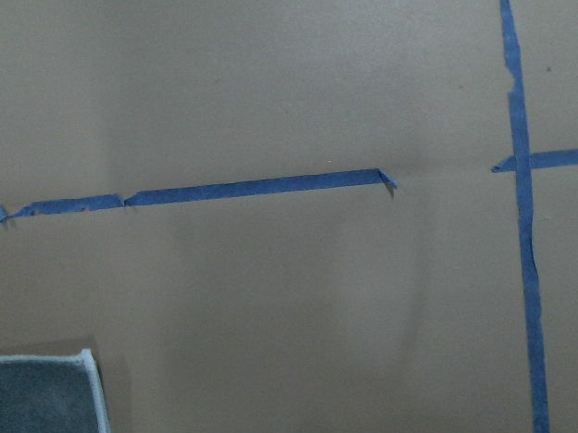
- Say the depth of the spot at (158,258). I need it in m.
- approximately 0.302 metres
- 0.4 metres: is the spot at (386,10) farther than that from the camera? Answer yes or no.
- no
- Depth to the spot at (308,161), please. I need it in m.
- approximately 0.290 metres
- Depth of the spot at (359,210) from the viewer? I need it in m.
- approximately 0.287 metres
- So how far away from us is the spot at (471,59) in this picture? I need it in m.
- approximately 0.278 metres
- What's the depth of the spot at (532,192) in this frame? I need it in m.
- approximately 0.275 metres
